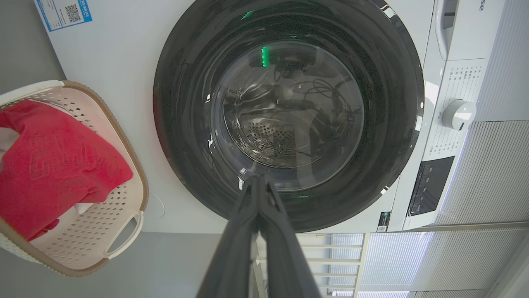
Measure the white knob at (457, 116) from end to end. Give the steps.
True size ≈ 4.9 cm
Endpoints: (454, 129), (463, 100)
Apparent size = sqrt((463 - 454)^2 + (129 - 100)^2) = 30 px
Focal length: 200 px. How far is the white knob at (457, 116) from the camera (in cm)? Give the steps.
Distance from the camera = focal length * true size / apparent size = 200 * 4.9 / 30 = 32.7 cm
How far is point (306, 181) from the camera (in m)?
0.425
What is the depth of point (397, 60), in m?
0.288
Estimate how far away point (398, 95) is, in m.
0.307
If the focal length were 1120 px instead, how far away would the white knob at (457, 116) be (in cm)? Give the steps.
Distance from the camera = focal length * true size / apparent size = 1120 * 4.9 / 30 = 182.9 cm
